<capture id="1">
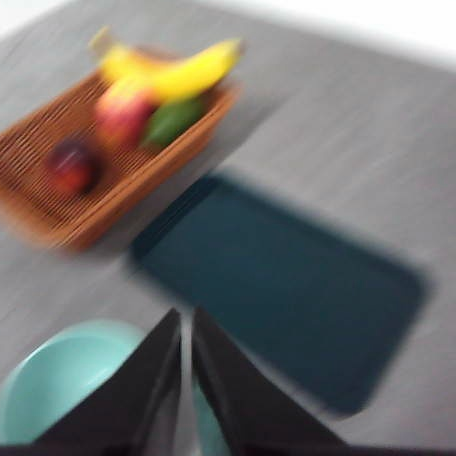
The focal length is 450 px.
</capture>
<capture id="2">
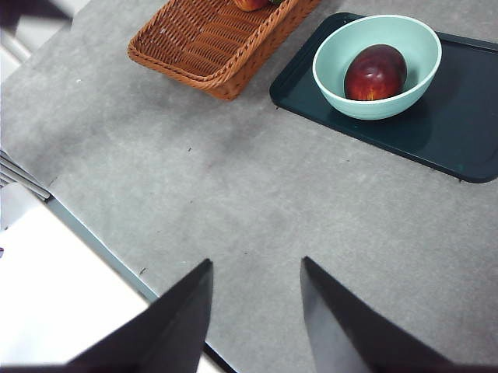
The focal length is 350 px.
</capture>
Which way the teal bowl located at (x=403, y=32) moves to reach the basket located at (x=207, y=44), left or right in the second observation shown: left.
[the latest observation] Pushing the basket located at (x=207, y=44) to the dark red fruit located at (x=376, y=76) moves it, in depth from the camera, closer
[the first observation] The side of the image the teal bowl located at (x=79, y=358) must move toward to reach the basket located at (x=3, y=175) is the left.
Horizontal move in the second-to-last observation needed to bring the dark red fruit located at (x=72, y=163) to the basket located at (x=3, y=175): left.
